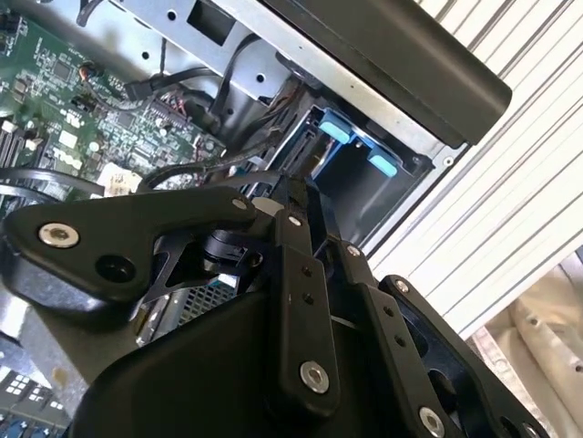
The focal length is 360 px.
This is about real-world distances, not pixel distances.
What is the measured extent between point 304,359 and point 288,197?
3.25 inches

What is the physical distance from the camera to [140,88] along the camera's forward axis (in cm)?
27.6

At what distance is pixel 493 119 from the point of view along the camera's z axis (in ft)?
0.542

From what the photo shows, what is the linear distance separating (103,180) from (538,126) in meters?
0.412

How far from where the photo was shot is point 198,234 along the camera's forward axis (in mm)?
97

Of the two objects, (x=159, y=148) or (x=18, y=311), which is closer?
(x=18, y=311)

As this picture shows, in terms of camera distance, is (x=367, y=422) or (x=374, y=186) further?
(x=374, y=186)

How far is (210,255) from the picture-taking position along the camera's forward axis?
0.341 feet

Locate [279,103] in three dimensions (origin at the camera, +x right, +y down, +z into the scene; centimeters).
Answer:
(-0.7, -7.4, 23.2)

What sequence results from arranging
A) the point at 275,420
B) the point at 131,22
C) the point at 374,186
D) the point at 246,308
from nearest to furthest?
the point at 275,420, the point at 246,308, the point at 374,186, the point at 131,22

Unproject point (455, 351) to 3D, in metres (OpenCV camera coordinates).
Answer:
(0.044, 0.036, 0.096)

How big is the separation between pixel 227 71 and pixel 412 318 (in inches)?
6.95

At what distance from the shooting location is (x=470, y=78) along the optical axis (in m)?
0.159

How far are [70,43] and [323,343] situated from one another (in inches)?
13.17

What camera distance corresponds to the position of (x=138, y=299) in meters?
0.067

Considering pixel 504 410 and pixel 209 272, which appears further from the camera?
pixel 209 272

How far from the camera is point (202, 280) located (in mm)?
105

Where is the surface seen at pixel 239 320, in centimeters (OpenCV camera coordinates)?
(-1.1, 2.2, 7.7)

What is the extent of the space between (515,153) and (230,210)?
13.84 inches

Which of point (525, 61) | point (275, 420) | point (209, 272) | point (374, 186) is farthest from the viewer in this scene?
point (525, 61)

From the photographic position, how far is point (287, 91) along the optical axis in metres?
0.230

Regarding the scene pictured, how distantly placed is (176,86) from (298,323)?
0.276m

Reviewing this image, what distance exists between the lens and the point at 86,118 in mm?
310
